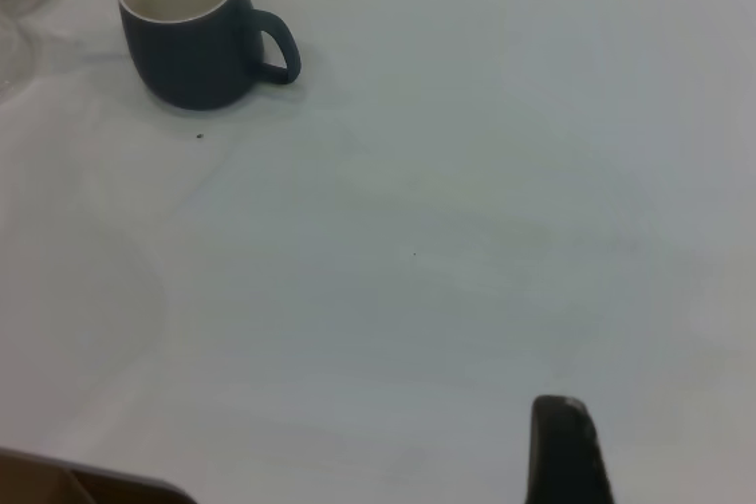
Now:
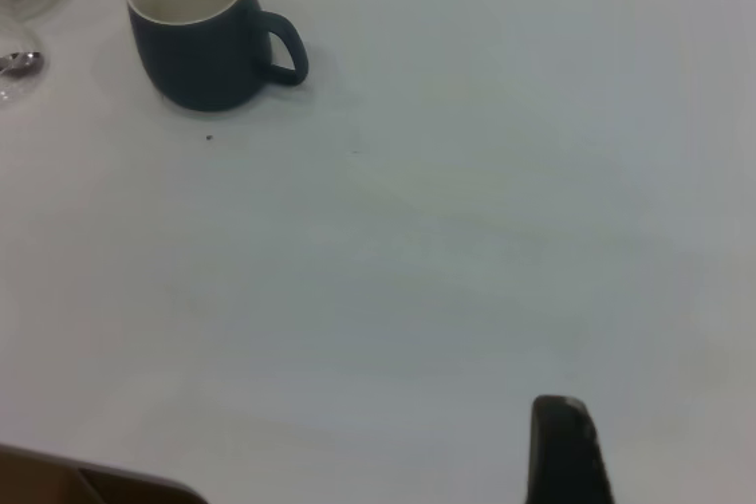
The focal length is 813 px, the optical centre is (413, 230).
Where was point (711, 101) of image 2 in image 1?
[703, 101]
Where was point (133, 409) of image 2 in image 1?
[122, 409]
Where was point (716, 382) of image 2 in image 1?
[707, 383]
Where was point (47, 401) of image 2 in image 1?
[36, 401]
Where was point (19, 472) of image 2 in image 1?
[7, 472]
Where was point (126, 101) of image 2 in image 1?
[117, 99]
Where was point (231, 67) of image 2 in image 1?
[222, 66]
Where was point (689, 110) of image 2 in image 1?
[682, 110]
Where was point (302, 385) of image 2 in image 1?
[292, 385]
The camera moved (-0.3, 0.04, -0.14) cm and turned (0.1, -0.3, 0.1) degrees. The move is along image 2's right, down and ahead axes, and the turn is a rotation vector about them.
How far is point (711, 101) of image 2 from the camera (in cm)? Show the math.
In image 1: (703, 101)
Lens distortion: small
Corrected for the turn = (703, 101) rotated by (-0.1, 0.3, -0.1) degrees = (708, 102)
Parallax in x = 708 - 711 = -3 px, too small to triangulate
Depth ≈ 60.9 cm
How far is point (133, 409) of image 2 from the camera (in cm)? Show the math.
In image 1: (122, 409)
Lens distortion: small
Corrected for the turn = (122, 409) rotated by (-0.1, 0.3, -0.1) degrees = (127, 411)
Parallax in x = 127 - 133 = -6 px, too small to triangulate
Depth ≈ 48.8 cm
